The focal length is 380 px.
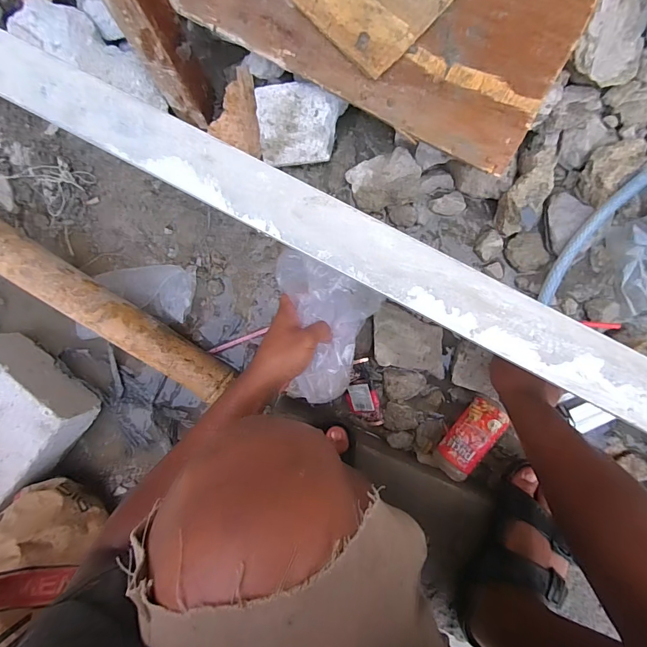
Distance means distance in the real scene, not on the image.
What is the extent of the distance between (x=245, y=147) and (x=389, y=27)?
9.69 inches

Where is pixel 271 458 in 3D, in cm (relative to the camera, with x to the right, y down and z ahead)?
(-2.6, 6.9, 19.3)

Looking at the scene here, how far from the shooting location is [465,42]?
45.0 centimetres

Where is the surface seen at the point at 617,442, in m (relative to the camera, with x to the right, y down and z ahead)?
(0.432, 0.175, 0.555)

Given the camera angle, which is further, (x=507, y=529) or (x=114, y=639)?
(x=507, y=529)

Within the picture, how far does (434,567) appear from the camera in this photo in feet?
1.784

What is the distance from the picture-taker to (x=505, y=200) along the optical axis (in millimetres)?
508

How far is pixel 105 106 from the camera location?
32.3 centimetres

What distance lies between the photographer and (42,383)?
1.937 feet

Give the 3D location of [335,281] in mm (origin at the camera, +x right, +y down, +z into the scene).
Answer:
(13, -44, 406)

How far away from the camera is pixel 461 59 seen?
1.484ft

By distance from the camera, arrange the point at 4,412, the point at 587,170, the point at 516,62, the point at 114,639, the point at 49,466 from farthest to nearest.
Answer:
the point at 49,466 → the point at 4,412 → the point at 587,170 → the point at 516,62 → the point at 114,639

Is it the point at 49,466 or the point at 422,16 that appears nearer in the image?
the point at 422,16

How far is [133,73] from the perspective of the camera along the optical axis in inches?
21.03

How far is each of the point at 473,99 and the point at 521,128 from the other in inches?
2.56

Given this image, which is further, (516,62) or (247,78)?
(247,78)

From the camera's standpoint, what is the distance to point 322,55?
466 millimetres

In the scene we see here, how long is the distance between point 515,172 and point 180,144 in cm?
43.5

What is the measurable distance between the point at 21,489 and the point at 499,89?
88.4cm

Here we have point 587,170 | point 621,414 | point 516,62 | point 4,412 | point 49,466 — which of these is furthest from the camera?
point 49,466

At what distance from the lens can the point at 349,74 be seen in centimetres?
46.5

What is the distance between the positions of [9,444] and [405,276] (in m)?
0.637

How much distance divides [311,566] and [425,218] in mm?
488
